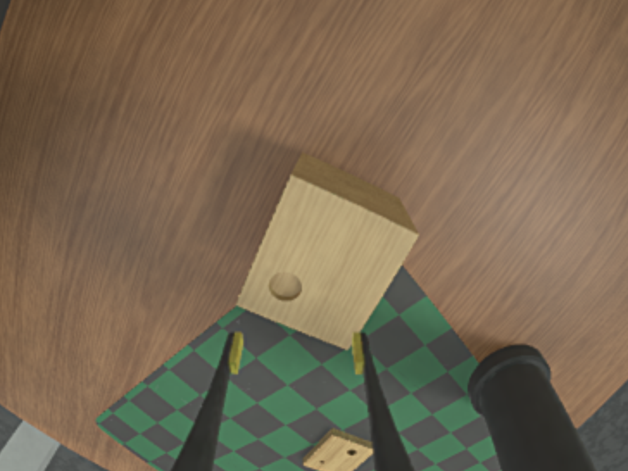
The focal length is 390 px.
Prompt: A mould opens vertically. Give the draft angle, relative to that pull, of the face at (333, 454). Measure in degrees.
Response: 90

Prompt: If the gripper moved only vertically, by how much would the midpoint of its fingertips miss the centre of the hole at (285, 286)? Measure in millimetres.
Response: 41

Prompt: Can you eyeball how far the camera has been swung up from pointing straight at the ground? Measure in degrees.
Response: 22

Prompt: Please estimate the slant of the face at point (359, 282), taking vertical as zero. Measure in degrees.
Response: 90

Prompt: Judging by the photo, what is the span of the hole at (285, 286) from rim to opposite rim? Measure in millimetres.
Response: 21

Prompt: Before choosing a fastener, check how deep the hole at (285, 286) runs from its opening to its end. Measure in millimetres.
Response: 6

